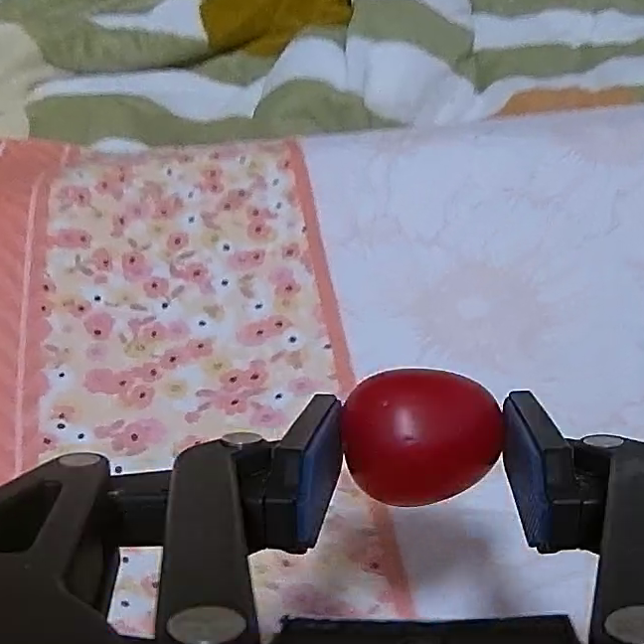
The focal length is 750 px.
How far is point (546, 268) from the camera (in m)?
0.291
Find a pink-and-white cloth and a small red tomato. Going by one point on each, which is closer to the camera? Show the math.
Pink-and-white cloth: pixel (575, 268), depth ≈ 29.4 cm
Small red tomato: pixel (421, 449), depth ≈ 13.9 cm
Depths: 13.9 < 29.4
Closer to the camera: small red tomato
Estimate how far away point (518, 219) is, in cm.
30.7
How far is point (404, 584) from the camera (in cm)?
20.3
